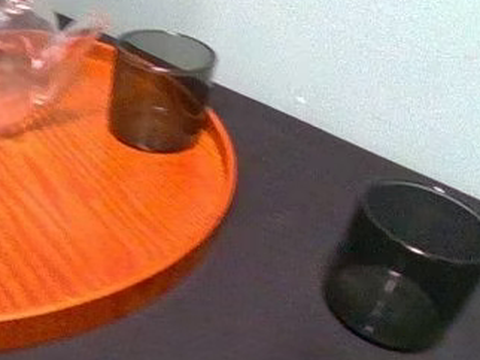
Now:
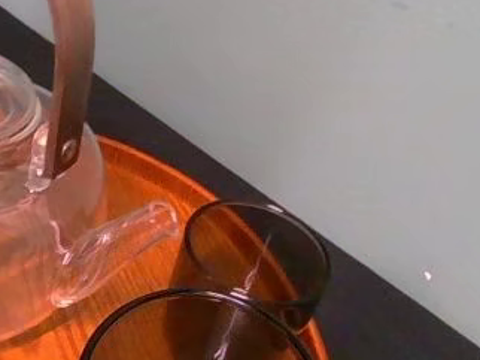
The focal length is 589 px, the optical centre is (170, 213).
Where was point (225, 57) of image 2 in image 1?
out of view
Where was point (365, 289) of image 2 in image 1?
[255, 111]
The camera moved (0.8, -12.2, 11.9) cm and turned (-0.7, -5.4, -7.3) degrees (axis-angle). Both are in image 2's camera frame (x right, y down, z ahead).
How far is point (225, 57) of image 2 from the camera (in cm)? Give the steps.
In image 1: out of view, so can't triangulate
Estimated depth ≈ 40.5 cm
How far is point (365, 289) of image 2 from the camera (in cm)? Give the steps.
In image 1: (255, 111)
Lens distortion: small
Without the rotation = (255, 111) rotated by (0.7, 5.4, 7.3) degrees = (326, 117)
Shift in y = 117 - 289 = -172 px
Pixels from centre = 117 - 213 = -96 px
Depth = (focal length × move down - pixels from centre × move ahead) / shift = (589 × (-12.2) - (-96) × 11.9) / (-172) = (-7185.8 - (-1142.4)) / (-172) = -6043.4 / (-172) = 35.1 cm
